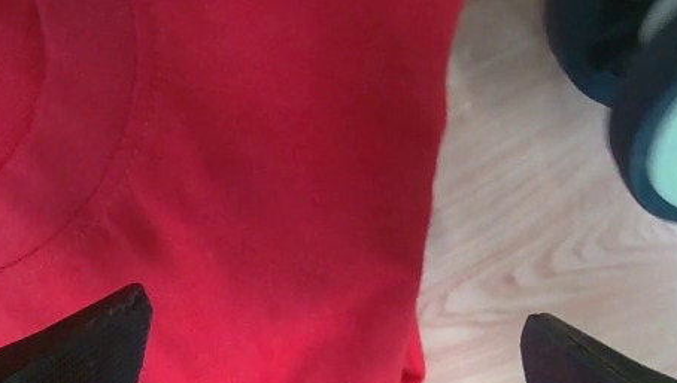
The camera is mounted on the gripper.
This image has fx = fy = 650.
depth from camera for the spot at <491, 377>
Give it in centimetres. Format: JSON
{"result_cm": 21.2}

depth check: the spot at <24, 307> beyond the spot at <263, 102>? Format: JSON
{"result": true}

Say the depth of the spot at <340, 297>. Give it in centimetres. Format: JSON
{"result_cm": 16.6}

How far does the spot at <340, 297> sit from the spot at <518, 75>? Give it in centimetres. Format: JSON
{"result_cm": 7.0}

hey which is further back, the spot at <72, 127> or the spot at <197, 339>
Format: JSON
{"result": "spot at <197, 339>"}

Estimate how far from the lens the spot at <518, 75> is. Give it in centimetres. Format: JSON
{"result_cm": 15.7}

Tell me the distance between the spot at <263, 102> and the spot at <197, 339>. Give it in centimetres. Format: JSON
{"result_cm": 7.3}

